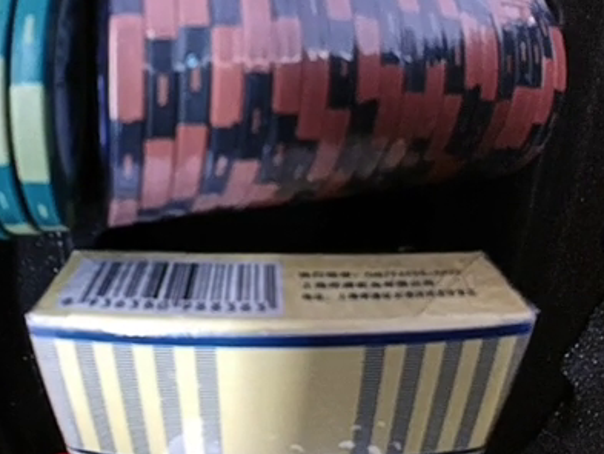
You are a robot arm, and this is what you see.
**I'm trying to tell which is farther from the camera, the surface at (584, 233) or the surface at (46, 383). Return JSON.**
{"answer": "surface at (584, 233)"}

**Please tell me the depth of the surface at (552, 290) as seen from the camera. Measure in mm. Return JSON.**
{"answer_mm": 103}

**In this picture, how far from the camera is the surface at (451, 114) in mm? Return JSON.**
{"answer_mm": 67}

